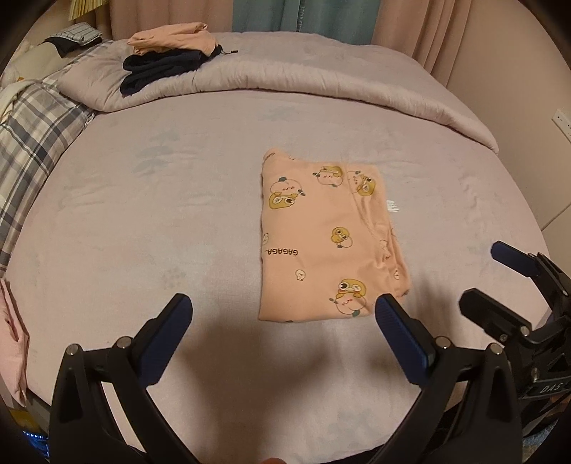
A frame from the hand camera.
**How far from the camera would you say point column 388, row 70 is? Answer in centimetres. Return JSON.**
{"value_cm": 59.9}

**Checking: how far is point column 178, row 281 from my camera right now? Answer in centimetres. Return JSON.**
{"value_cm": 22.1}

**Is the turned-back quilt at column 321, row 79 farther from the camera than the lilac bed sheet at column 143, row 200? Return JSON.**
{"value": true}

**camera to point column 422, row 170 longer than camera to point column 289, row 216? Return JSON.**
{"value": true}

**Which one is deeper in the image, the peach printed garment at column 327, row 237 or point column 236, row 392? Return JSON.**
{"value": "peach printed garment at column 327, row 237"}

